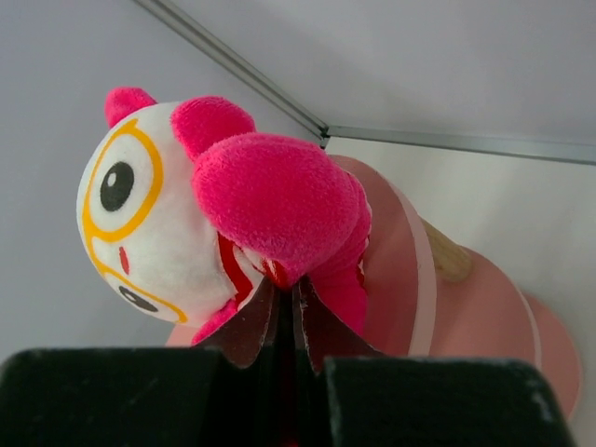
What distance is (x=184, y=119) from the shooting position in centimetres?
13.6

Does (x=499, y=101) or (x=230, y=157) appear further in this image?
(x=499, y=101)

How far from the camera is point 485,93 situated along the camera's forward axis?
0.443 metres

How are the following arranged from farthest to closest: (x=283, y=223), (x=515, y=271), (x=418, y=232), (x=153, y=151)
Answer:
1. (x=515, y=271)
2. (x=418, y=232)
3. (x=153, y=151)
4. (x=283, y=223)

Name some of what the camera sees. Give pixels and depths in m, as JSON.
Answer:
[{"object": "white-faced stuffed toy", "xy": [187, 206], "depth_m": 0.136}, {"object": "pink shelf", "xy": [400, 270], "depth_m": 0.158}]

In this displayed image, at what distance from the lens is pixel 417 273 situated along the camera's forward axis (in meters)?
0.154

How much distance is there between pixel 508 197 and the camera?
1.591ft

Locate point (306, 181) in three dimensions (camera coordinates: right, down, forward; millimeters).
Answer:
(3, -13, 106)

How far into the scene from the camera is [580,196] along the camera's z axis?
1.399 ft

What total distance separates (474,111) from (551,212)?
16.4 centimetres

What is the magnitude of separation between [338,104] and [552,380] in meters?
0.538

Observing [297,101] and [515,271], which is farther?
[297,101]

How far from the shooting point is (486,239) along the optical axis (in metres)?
0.487

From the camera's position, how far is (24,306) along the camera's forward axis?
0.627 metres

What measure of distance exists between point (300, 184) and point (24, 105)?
0.636 metres

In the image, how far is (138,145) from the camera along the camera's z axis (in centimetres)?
14.2

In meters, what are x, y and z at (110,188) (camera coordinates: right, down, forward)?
(-0.074, -0.015, 0.144)

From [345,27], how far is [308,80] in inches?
8.05
